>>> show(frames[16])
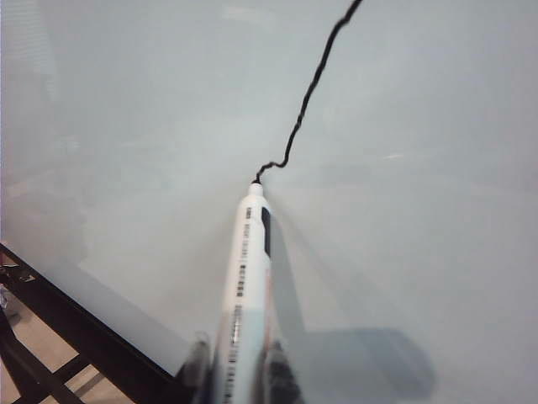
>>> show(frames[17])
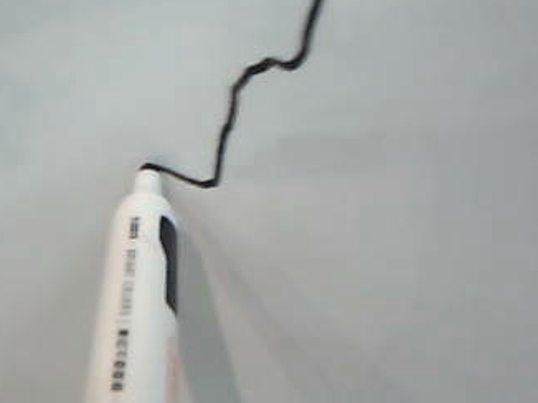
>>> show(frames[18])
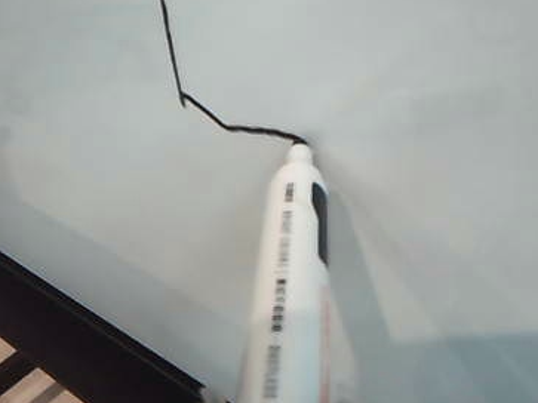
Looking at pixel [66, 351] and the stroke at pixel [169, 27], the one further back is pixel [66, 351].
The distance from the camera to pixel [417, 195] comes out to 172 millimetres.
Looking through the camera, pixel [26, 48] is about 283 millimetres away.
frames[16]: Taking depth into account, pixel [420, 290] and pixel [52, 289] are 480 millimetres apart.
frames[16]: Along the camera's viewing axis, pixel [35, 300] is 475 millimetres out.
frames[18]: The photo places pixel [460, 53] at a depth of 141 millimetres.
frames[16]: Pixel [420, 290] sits 160 millimetres from the camera.
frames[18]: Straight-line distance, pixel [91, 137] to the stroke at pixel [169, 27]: 92 millimetres.
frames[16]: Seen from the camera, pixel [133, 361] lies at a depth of 406 millimetres.
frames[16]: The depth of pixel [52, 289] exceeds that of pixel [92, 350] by 70 millimetres.
